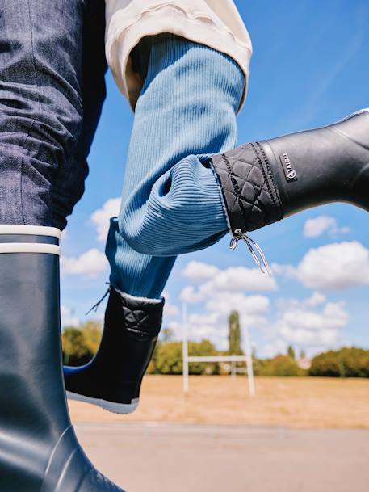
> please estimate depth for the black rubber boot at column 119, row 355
Around 128.2 centimeters.
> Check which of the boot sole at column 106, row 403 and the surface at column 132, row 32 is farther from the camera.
The boot sole at column 106, row 403.
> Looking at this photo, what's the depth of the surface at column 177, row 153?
Around 103.0 centimeters.
